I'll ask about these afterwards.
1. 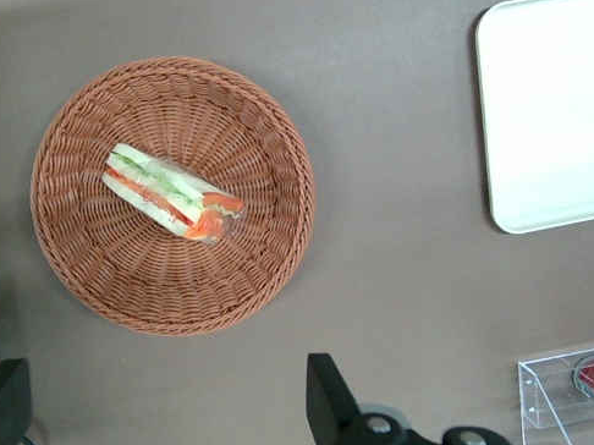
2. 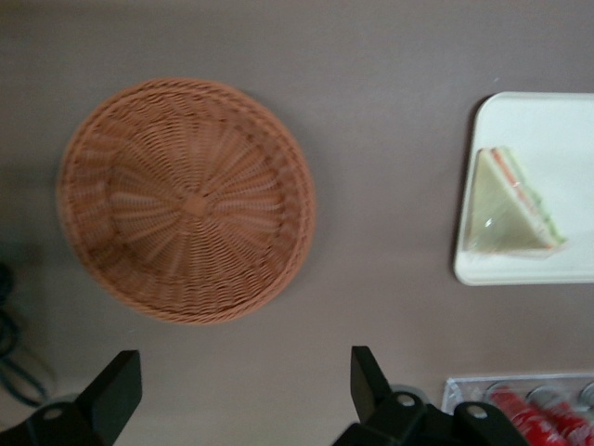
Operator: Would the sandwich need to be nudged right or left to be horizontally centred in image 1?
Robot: Right
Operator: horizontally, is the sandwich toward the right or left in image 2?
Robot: Right
